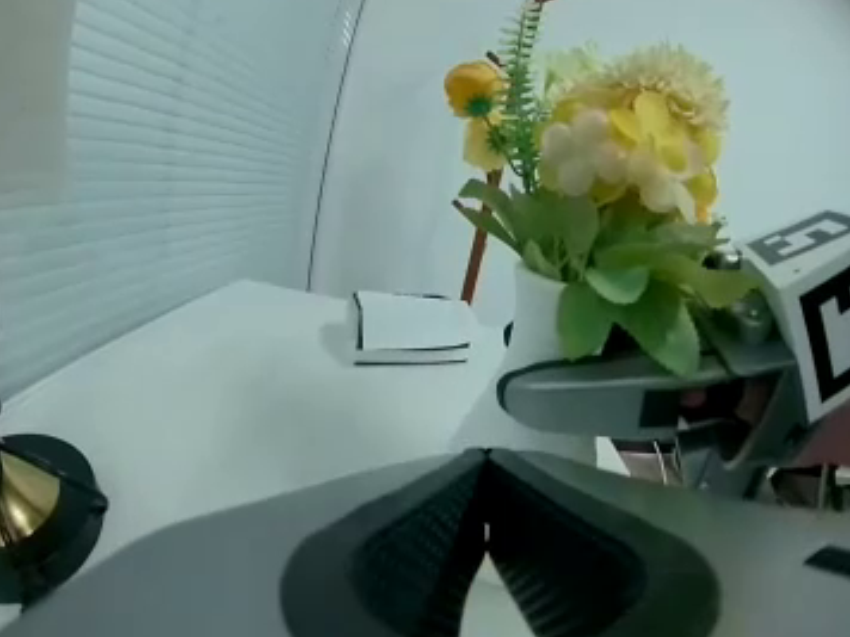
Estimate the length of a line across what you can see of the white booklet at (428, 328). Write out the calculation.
Real size ≈ 15.4 cm
Endpoints: (354, 328), (471, 328)
Apparent size = 471 - 354 = 117 px
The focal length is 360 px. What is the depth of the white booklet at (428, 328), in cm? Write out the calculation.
Distance from the camera = focal length × real size / apparent size = 360 × 15.4 / 117 = 47.4 cm
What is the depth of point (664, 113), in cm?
14.4
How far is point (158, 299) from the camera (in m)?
0.412
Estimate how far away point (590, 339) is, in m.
0.151
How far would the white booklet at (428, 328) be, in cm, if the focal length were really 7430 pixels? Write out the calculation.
Distance from the camera = focal length × real size / apparent size = 7430 × 15.4 / 117 = 978.0 cm
